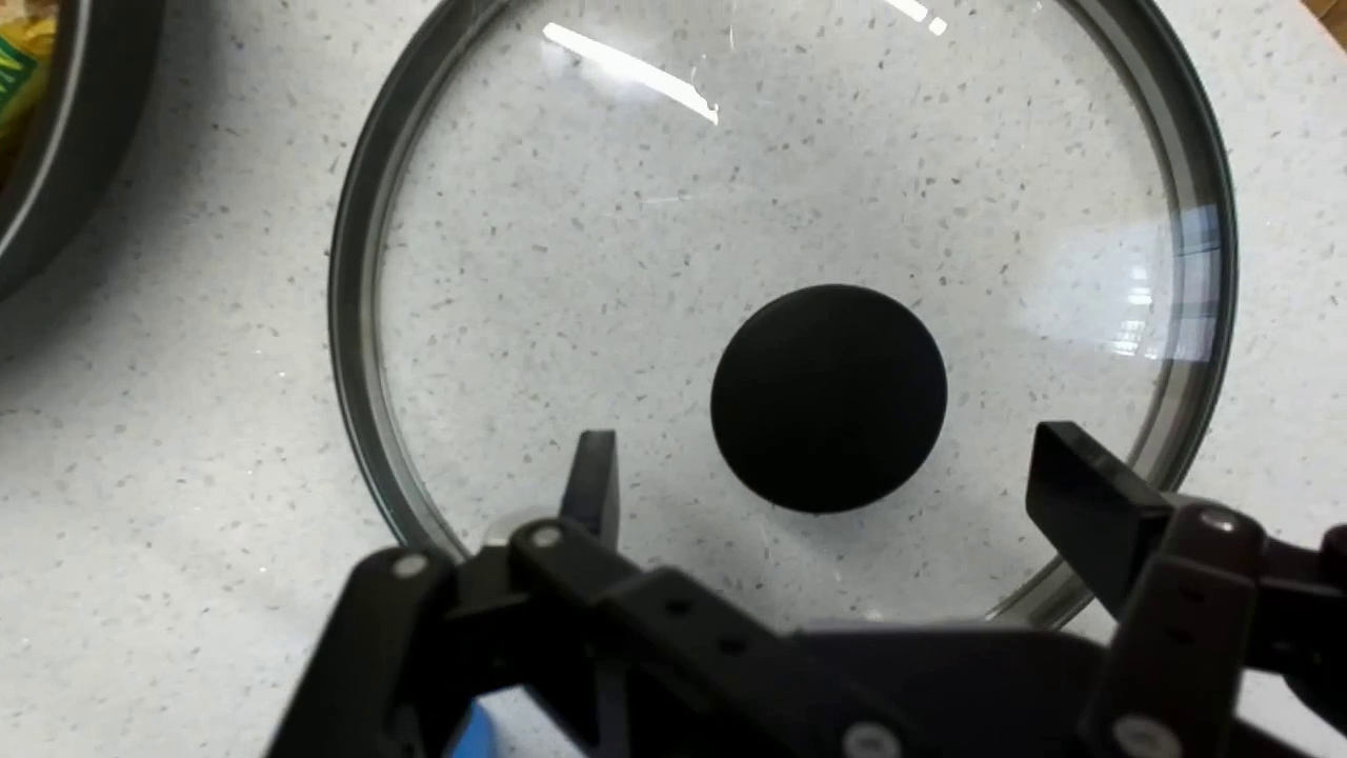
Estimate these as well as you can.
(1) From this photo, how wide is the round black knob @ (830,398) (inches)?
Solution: About 2.3in.
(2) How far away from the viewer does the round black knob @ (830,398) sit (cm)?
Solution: About 18.5cm.
